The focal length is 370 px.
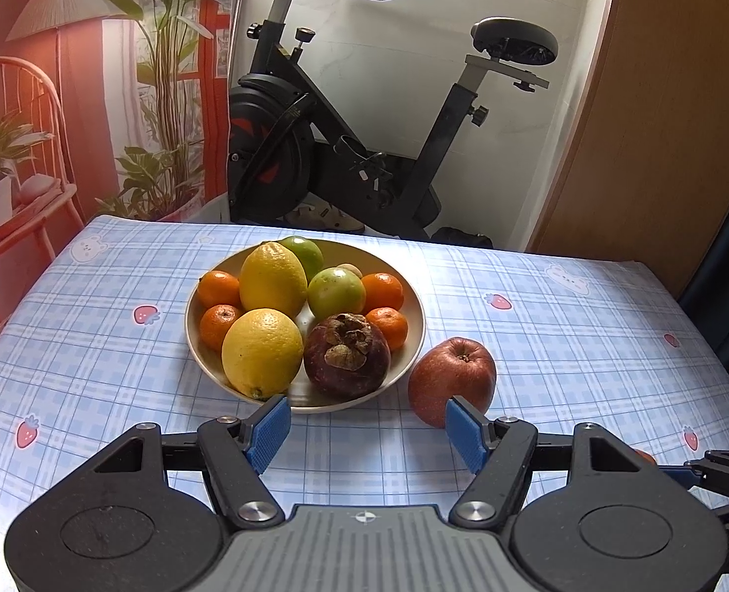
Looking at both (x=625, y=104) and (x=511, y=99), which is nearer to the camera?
(x=625, y=104)

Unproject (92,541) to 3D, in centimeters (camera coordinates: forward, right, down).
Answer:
(3.9, -4.7, 4.2)

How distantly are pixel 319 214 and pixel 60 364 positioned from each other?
3.623 ft

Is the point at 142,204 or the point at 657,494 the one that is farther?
the point at 142,204

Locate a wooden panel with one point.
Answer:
[661,128]

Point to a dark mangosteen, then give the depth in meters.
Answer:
(347, 356), 0.220 meters

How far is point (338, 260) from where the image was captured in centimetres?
36.2

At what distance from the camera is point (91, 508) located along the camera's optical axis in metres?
0.048

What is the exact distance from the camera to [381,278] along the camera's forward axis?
0.314 meters

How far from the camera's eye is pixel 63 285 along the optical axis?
1.009 feet

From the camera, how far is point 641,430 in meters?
0.255

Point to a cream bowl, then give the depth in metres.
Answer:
(356, 255), 0.358 metres

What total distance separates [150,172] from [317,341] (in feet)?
2.654

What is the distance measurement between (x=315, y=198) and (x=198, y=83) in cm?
56.6

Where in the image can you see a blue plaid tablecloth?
(572, 336)

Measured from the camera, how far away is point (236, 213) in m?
1.200

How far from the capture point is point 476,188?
1.191 m

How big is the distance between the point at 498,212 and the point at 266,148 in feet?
2.614

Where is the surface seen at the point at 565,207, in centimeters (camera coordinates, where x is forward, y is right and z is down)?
(53.1, 32.9, -14.9)

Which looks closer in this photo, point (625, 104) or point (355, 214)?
point (625, 104)

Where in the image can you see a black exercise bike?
(354, 143)

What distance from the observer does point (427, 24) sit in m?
0.917
